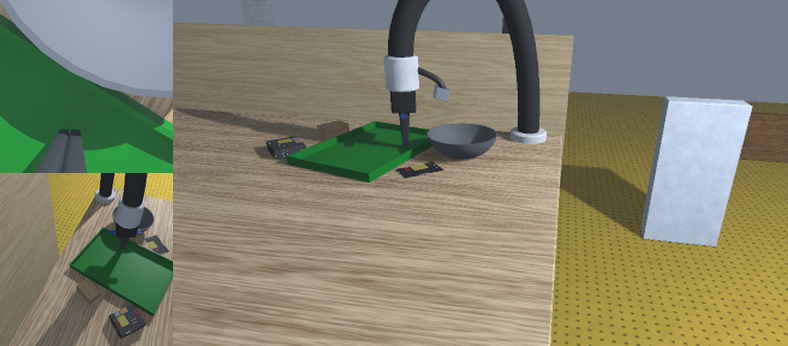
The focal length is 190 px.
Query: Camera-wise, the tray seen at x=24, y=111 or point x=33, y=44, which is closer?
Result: Point x=33, y=44 is closer.
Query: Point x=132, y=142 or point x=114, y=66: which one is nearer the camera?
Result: Point x=114, y=66, it seems.
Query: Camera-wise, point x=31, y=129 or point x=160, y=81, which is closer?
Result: Point x=160, y=81, I think.
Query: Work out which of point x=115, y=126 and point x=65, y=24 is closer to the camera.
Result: That would be point x=65, y=24.
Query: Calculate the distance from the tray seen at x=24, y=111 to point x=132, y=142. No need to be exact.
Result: 8 cm
